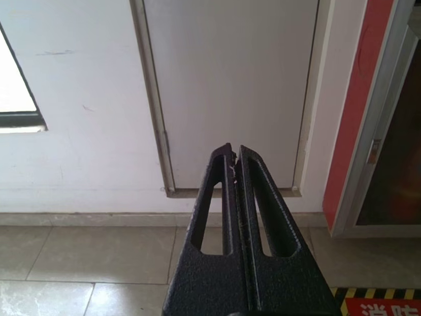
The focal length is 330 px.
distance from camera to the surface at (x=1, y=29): 1.00 m
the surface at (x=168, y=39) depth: 1.02 m
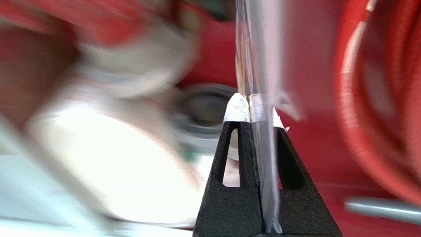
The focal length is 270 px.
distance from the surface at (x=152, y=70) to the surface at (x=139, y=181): 0.21 m
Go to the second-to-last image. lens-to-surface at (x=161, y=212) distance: 1.48 m
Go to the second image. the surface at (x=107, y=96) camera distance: 0.30 m
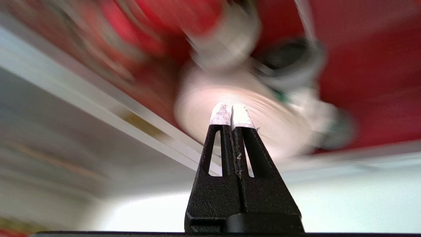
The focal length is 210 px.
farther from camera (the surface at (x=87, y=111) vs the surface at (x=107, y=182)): the surface at (x=107, y=182)
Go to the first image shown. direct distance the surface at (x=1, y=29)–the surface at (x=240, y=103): 0.78 m
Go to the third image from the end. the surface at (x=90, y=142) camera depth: 1.25 m
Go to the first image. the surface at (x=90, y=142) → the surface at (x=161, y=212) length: 0.45 m
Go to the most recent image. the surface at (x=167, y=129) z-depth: 0.37 m
